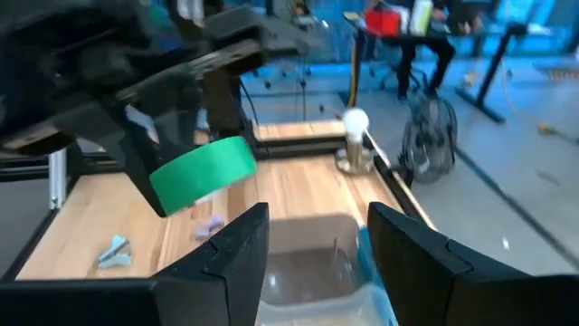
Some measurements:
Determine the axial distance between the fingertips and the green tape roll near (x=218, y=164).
5.8cm in the pointing direction.
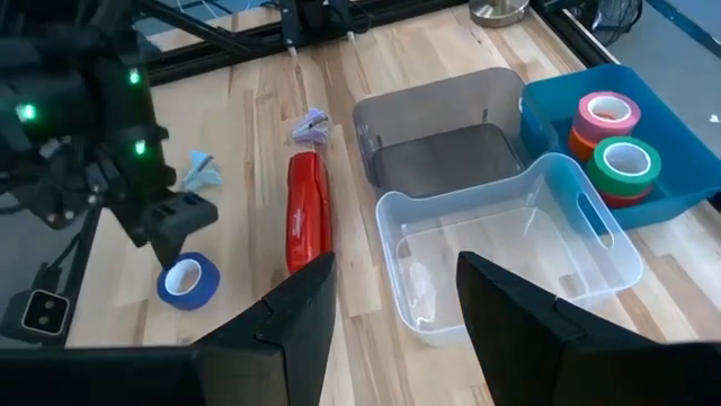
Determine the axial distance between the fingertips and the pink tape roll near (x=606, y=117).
33.0cm in the pointing direction.
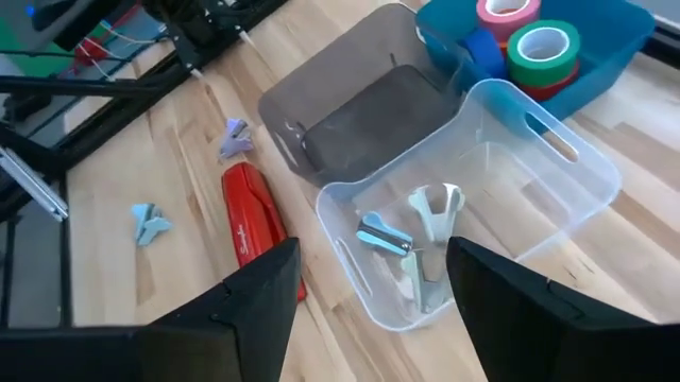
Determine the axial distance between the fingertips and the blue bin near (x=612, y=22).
24.1cm in the pointing direction.
